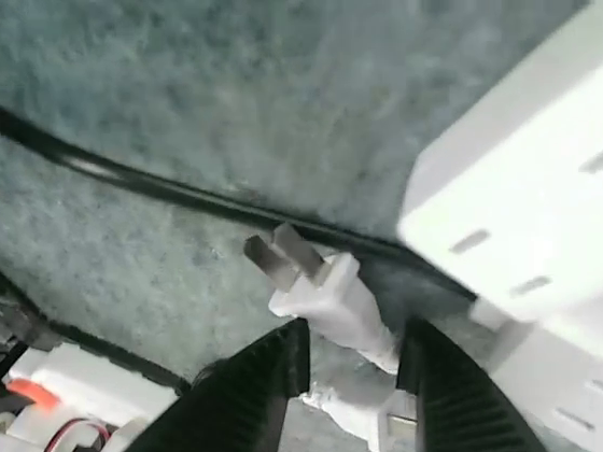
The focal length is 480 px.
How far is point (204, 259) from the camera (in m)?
0.132
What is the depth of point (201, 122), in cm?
9.6
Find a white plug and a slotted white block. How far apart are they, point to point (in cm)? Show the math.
White plug: at (321, 291), depth ≈ 10.4 cm
Slotted white block: at (544, 201), depth ≈ 6.2 cm
Gap in the image plane ≈ 3.4 cm
Depth gap = 10.4 - 6.2 = 4.2 cm
Total distance = √(gap in the image plane² + depth gap²) = √(3.4² + 4.2²) = 5.4 cm
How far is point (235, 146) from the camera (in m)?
0.098
